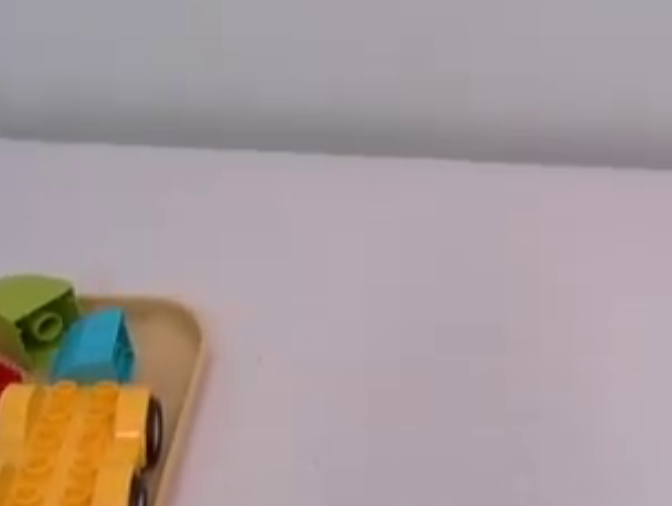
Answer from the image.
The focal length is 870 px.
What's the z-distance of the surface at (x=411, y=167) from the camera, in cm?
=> Roughly 54.3 centimetres from the viewpoint.
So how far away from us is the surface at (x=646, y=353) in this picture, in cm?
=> It's roughly 41.0 centimetres from the lens.
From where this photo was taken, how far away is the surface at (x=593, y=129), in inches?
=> 21.6 inches from the camera.
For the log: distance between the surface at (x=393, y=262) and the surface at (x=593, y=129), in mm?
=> Straight line: 176 millimetres.
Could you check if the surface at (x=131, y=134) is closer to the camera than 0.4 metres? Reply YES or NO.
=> NO
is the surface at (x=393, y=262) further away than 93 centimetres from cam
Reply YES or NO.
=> NO
